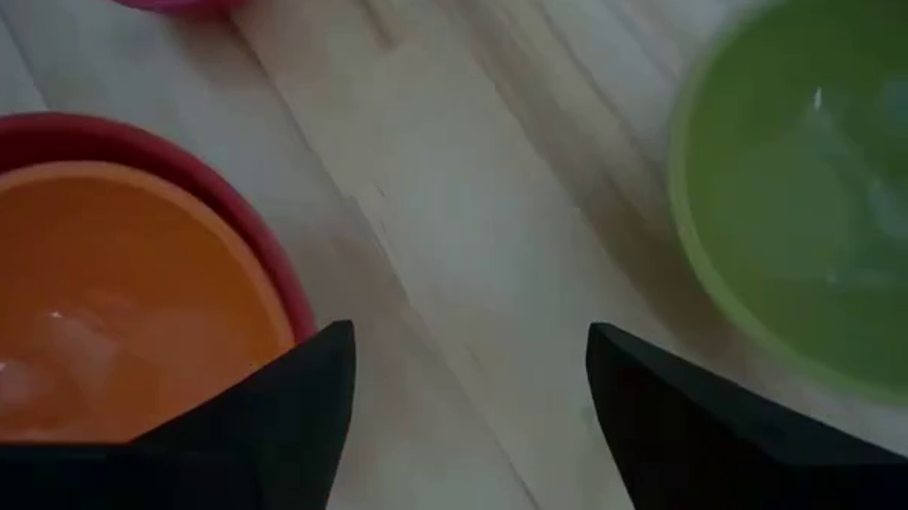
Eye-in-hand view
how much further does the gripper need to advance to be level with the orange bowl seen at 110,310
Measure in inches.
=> 5.3 inches more.
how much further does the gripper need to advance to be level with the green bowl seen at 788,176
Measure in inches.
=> 6.6 inches more.
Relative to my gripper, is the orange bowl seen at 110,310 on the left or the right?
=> left
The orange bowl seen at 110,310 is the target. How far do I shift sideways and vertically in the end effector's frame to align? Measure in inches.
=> Go 6.9 inches to the left and 2.5 inches down.
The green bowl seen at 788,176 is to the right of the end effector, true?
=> yep
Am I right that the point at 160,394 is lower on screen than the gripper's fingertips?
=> Yep.
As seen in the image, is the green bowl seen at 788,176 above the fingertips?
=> Yep.
